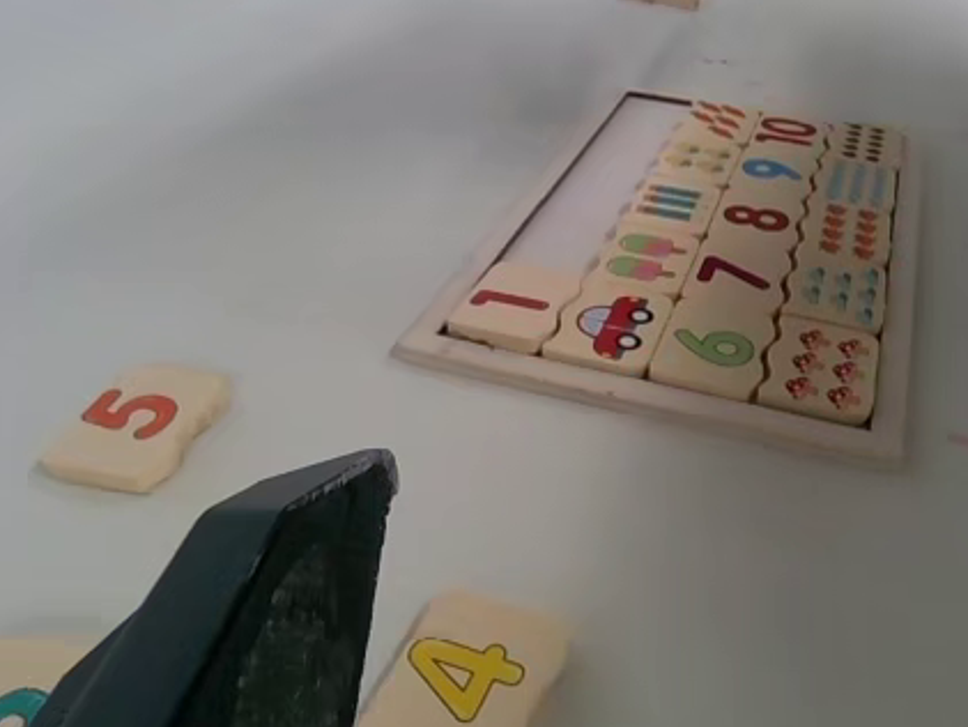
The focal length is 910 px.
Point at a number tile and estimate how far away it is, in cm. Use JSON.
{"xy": [817, 364], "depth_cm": 23.4}
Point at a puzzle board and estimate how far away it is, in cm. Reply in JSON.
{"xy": [716, 249], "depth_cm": 27.4}
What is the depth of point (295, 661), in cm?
7.1
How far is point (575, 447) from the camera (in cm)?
20.8
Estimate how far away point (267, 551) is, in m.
0.068
